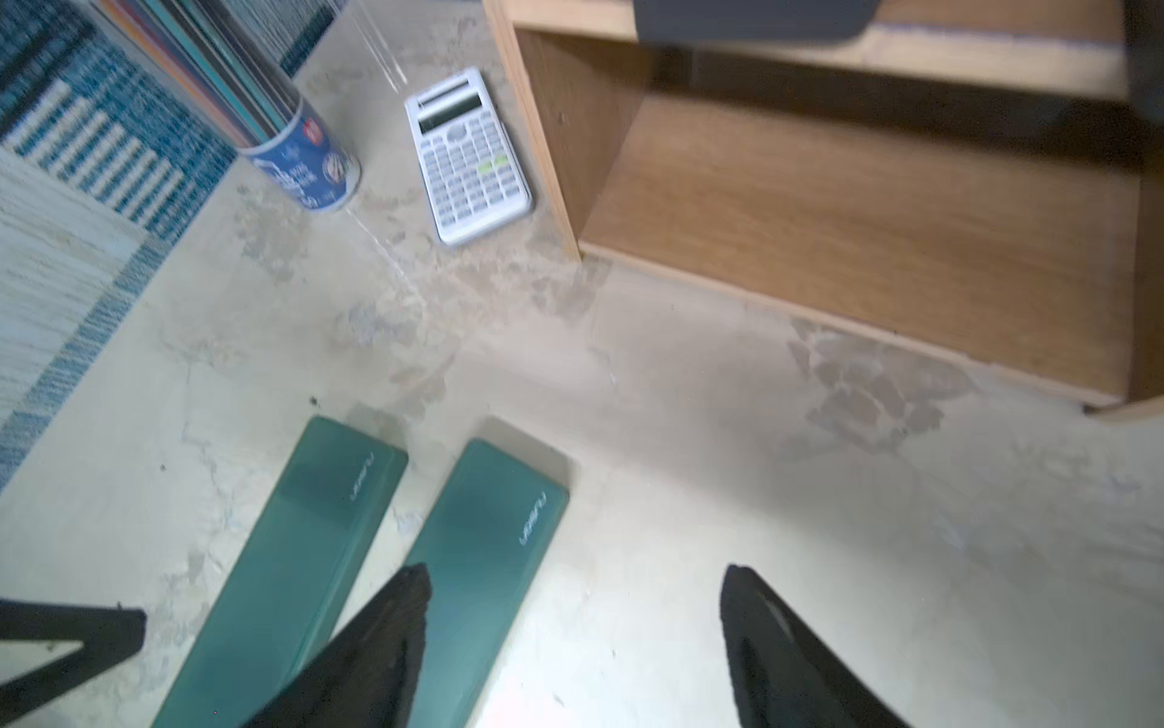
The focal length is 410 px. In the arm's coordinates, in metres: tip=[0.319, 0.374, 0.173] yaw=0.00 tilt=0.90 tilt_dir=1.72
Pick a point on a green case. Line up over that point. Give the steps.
Green case: pixel (273, 617)
Where the gripper would land: (625, 575)
Offset right in the picture: about -0.208 m
Offset up in the picture: about -0.025 m
Picture right, in the arm's axes = (cos(yaw), sin(yaw)) = (cos(0.00), sin(0.00)) = (1.000, 0.000)
Picture up, in the arm's axes = (-sin(yaw), cos(yaw)) = (0.000, 1.000)
Move = offset right * picture right + offset up * picture up = -0.208 * (1.000, 0.000) + (-0.025) * (0.000, 1.000) = (-0.208, -0.025) m
Target = tip + move = (0.319, 0.374) + (-0.208, -0.025) = (0.111, 0.349) m
Length of the move = sqrt((-0.208)^2 + (-0.025)^2) = 0.209 m
Lined up to begin with (within 0.02 m)? 0.209 >= 0.02, so no
